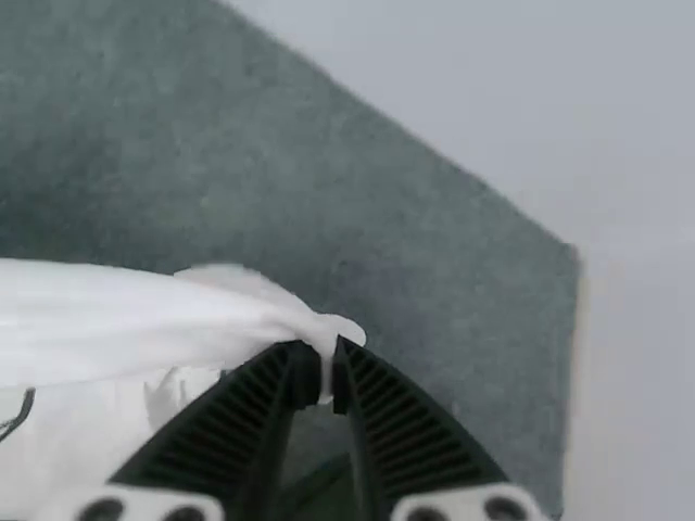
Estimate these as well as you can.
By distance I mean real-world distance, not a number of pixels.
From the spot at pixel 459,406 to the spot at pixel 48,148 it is 0.389 m.
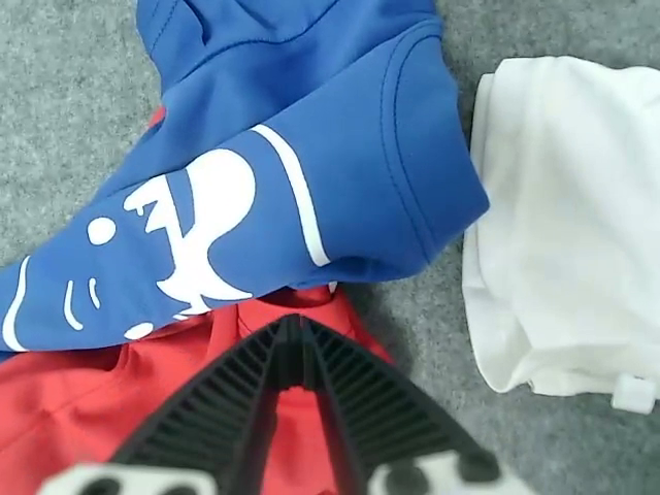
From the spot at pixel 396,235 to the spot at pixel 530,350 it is 0.077 m.
